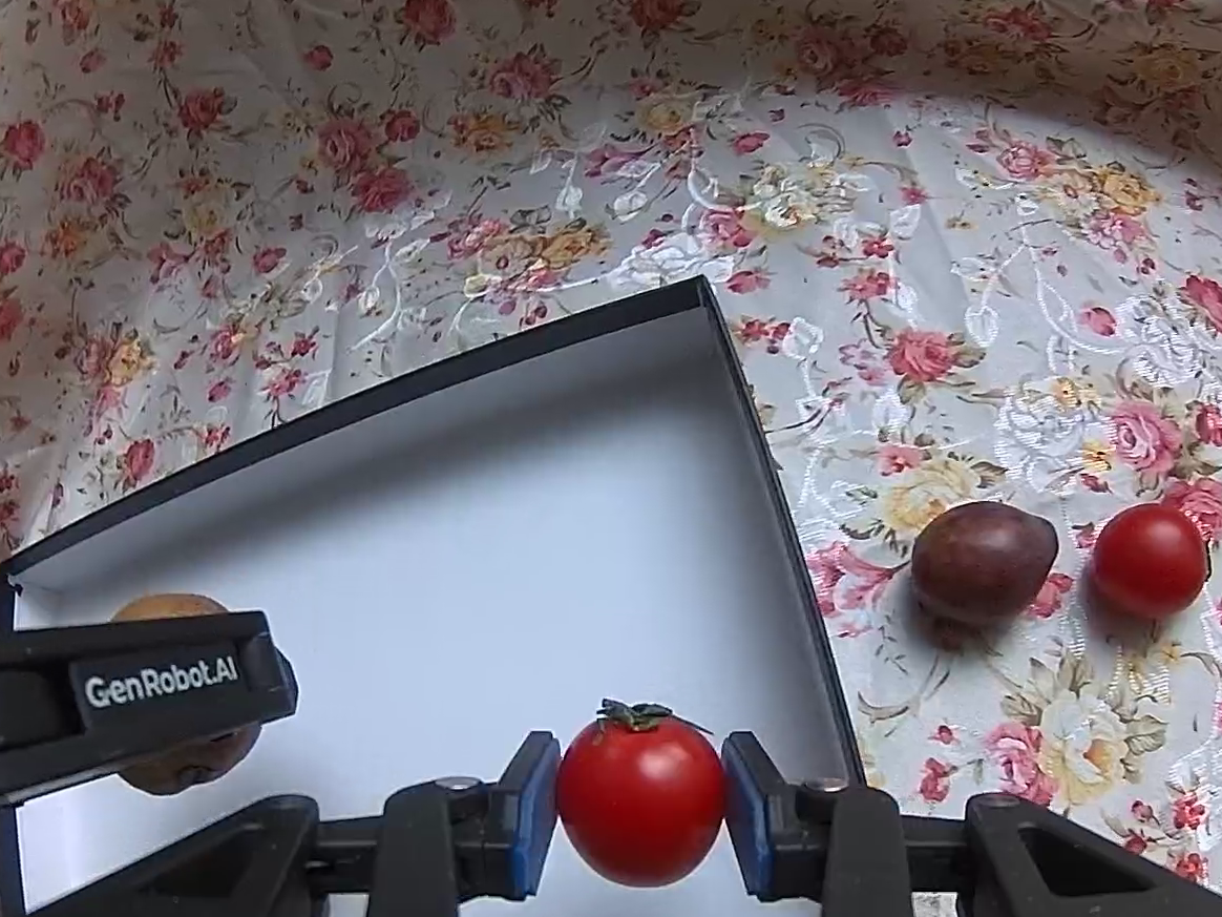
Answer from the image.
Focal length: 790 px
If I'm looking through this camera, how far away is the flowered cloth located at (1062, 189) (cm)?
The camera is 25.5cm from the flowered cloth located at (1062, 189).
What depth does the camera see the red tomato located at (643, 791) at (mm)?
About 120mm.
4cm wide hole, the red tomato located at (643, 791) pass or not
Yes.
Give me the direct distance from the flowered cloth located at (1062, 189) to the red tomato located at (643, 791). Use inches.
It's about 11.1in.
